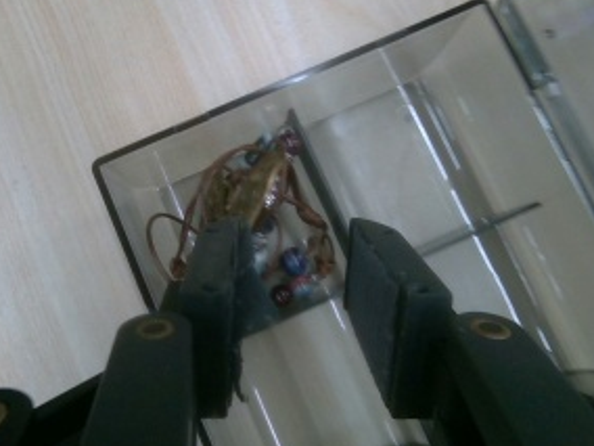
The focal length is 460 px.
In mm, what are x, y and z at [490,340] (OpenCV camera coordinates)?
(28, 17, 69)

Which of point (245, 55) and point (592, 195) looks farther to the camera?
point (245, 55)

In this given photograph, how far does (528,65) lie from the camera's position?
0.440 feet

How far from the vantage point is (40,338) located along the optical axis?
0.157 meters

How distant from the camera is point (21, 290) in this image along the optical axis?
159mm

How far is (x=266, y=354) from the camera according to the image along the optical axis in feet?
0.530

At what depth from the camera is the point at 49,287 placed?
0.159 metres

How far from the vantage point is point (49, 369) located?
0.156 m

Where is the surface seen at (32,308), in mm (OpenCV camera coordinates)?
(-97, 32, 158)

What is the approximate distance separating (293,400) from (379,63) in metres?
0.117

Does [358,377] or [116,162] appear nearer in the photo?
[116,162]

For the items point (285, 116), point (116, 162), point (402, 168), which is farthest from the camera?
point (402, 168)

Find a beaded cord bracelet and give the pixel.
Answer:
(247, 187)

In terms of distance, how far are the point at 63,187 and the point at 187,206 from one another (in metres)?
0.048

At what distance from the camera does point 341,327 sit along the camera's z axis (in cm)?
16.4

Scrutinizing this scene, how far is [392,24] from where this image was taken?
0.180 m

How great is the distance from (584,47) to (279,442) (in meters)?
0.185

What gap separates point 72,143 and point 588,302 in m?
0.197
